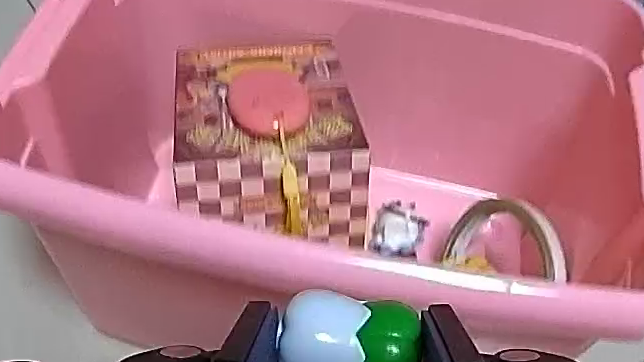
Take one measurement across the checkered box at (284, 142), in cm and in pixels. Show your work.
Physical span ≈ 8.4 cm
Edges: (174, 139), (368, 145)
Span in the image = sqrt((368 - 174)^2 + (145 - 139)^2) = 194 px
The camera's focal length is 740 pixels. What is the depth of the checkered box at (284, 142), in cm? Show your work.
Distance = focal length * physical span / span in the image = 740 * 8.4 / 194 = 32.0 cm
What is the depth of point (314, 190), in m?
0.32
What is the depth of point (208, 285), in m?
0.28
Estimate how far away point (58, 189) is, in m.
0.24
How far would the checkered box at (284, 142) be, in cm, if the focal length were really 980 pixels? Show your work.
Distance = focal length * physical span / span in the image = 980 * 8.4 / 194 = 42.4 cm
